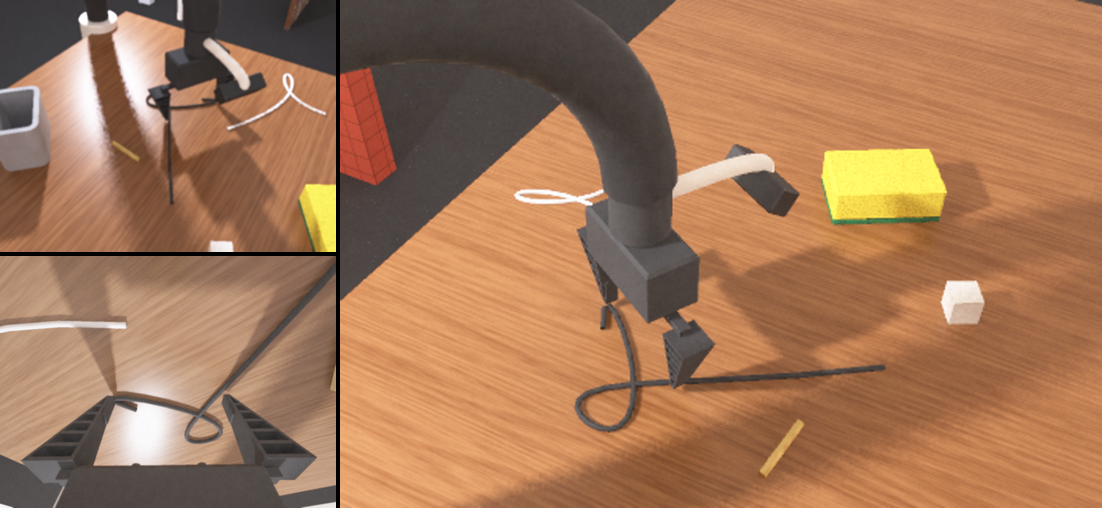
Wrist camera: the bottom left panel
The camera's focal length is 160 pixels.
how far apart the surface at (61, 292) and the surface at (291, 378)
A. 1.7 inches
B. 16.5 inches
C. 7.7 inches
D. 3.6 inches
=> C
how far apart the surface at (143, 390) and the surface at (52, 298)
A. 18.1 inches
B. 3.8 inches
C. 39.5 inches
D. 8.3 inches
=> B
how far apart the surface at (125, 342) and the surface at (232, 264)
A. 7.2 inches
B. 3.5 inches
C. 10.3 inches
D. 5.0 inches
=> B
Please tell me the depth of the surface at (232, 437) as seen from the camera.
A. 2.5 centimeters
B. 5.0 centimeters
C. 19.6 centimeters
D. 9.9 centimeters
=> C
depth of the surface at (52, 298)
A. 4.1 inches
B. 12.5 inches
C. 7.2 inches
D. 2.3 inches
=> A
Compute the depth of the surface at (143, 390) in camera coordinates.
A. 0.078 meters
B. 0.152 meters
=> B
